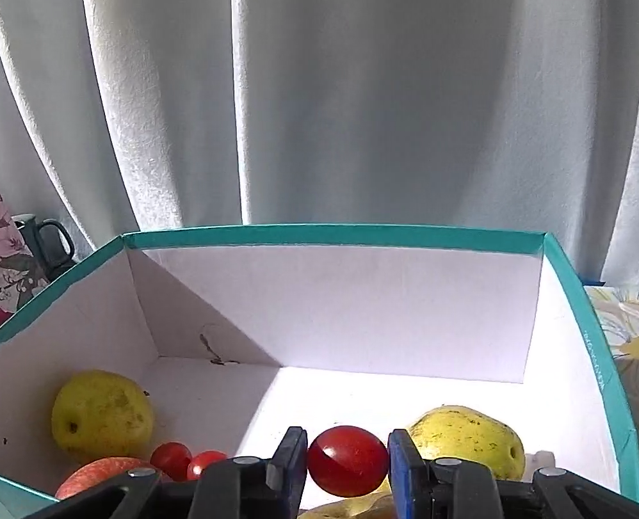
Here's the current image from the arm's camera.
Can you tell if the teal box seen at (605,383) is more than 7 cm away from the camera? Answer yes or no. Yes
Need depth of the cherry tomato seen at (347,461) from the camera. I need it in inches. 4.7 in
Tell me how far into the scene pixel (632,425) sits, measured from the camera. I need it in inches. 4.4 in
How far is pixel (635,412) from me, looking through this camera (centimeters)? 24.7 cm
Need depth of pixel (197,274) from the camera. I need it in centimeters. 32.1 cm
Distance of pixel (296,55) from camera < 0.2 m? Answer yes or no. No
